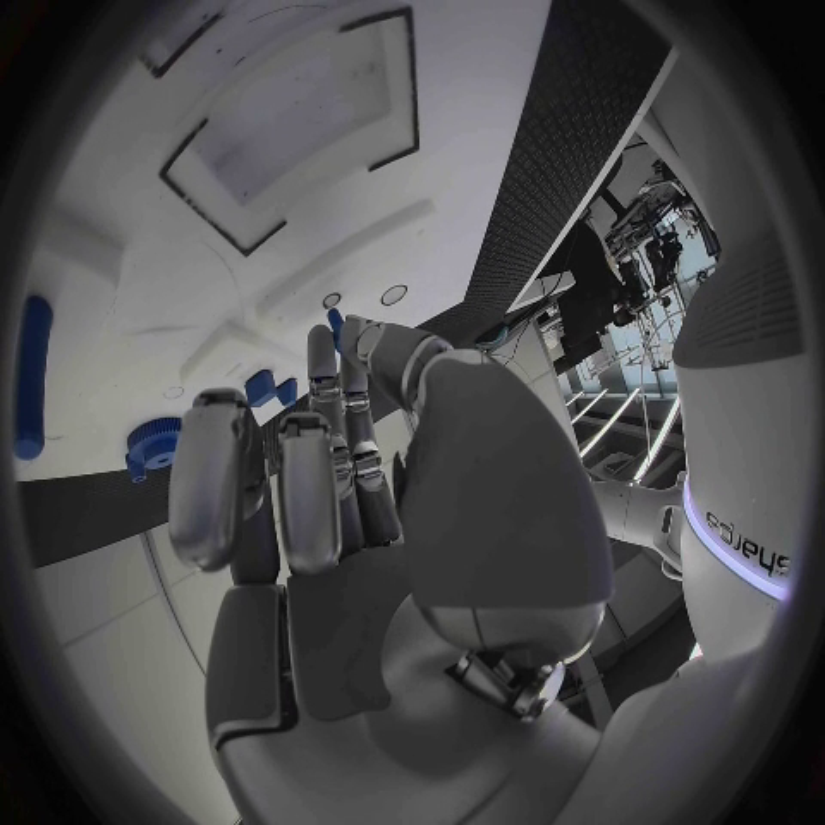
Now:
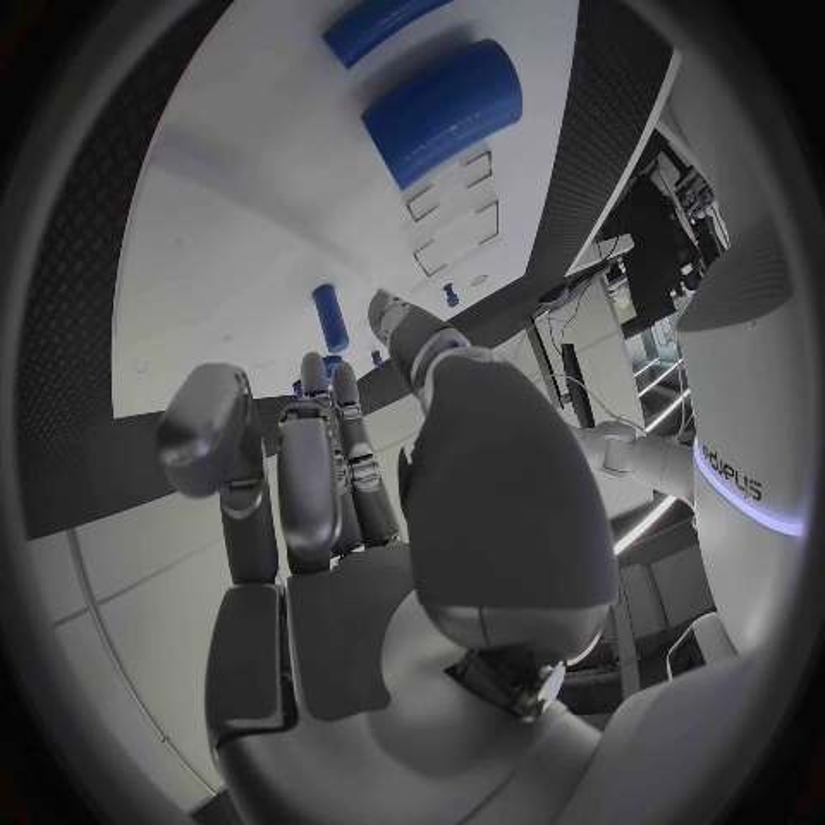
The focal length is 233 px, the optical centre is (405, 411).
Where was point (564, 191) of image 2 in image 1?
[520, 215]
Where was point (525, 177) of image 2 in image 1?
[480, 183]
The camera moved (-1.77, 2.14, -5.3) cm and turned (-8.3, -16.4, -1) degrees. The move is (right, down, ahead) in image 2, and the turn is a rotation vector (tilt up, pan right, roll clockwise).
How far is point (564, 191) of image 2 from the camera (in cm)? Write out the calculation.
Same point in image 1: (520, 215)
Lens distortion: too large to triangulate
Depth ≈ 15.3 cm
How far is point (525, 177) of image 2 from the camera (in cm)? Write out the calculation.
Same point in image 1: (480, 183)
Lens distortion: too large to triangulate
Depth ≈ 12.6 cm
